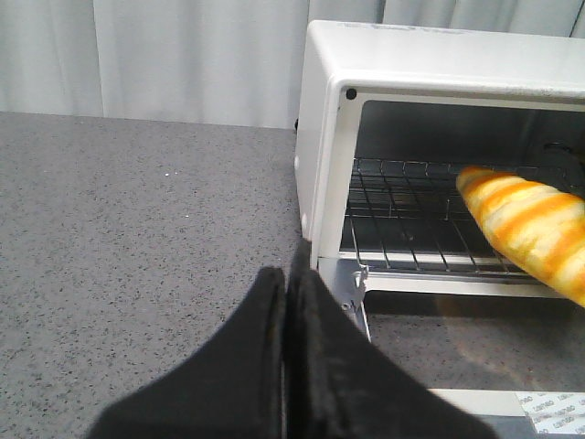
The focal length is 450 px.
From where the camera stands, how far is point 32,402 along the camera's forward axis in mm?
302

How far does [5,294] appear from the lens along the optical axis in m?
0.385

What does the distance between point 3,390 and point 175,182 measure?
1.005ft

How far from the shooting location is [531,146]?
53.3cm

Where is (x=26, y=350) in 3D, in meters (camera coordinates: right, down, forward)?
(-0.199, 0.113, 0.338)

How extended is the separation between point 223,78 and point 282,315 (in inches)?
25.47

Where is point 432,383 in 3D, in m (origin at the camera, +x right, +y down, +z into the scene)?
(0.104, 0.137, 0.336)

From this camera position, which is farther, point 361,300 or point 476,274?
point 476,274

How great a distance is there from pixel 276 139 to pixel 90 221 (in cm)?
31.9

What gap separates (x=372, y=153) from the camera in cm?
53.1

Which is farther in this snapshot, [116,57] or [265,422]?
[116,57]

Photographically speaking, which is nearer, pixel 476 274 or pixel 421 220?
pixel 476 274

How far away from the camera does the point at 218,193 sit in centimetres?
55.4

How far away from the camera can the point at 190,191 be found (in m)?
0.553

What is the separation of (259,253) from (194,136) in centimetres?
30.7

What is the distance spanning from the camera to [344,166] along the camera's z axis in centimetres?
33.9

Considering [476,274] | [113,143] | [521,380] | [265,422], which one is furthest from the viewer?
[113,143]

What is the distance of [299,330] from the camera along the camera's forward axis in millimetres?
95

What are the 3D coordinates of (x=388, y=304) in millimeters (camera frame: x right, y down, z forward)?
(86, 94, 404)

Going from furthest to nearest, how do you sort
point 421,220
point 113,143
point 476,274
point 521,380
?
point 113,143 > point 421,220 > point 476,274 > point 521,380

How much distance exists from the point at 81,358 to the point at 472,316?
32.1cm

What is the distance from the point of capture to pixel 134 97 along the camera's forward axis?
0.713 m

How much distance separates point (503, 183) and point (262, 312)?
0.328 meters
